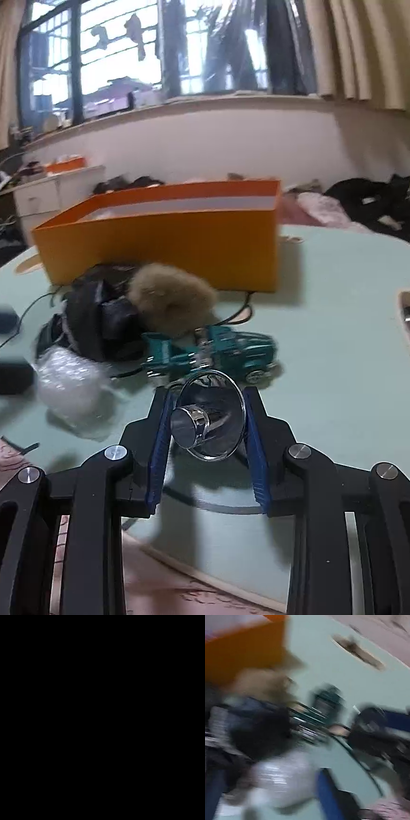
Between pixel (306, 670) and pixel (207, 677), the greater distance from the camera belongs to pixel (306, 670).
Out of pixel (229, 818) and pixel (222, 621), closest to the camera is pixel (229, 818).
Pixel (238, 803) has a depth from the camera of 141 mm.
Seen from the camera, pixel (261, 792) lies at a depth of 150 mm.
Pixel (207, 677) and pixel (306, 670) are 119 mm apart.
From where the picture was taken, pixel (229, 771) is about 131 mm away.
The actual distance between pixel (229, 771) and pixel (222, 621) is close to 224 mm.
